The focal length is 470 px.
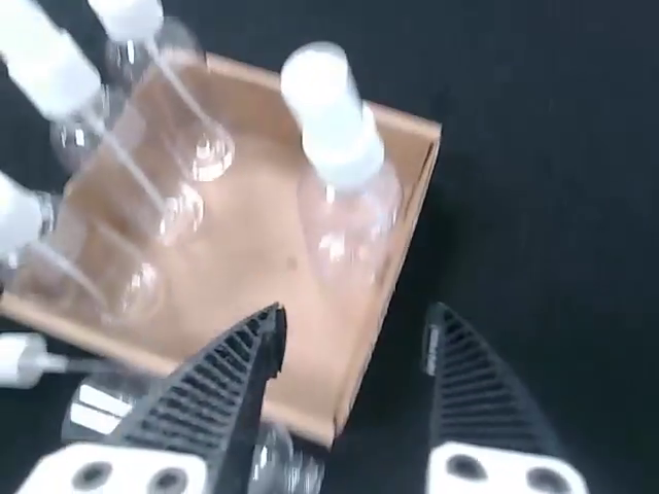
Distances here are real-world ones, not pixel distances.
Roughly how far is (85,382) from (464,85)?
0.261 metres

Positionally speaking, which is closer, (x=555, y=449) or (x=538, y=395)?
(x=555, y=449)

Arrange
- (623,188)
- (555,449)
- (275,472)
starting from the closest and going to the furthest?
(555,449)
(275,472)
(623,188)

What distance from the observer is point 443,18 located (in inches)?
11.66

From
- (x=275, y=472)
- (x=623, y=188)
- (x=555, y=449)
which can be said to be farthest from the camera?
(x=623, y=188)

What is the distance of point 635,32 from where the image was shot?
285 millimetres

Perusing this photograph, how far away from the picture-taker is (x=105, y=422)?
215 mm

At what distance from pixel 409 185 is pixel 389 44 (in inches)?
4.10

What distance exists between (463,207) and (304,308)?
104mm

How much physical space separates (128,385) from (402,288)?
0.142 m

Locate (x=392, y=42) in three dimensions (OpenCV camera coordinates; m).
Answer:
(0.044, -0.124, 0.293)

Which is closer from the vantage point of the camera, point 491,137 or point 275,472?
point 275,472

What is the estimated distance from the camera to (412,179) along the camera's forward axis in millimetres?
243

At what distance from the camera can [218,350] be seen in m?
0.110

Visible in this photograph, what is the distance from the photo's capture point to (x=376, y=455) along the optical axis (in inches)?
8.86

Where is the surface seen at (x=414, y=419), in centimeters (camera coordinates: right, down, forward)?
(4.5, 8.7, 22.9)

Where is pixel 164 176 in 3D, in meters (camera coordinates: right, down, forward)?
(-0.087, -0.036, 0.257)

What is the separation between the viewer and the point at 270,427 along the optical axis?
21.4cm

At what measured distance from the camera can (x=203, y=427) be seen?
0.088 metres

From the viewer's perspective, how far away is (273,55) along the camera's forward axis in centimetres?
29.5

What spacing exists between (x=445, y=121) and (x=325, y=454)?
19.2cm

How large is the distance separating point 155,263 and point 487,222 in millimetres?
183
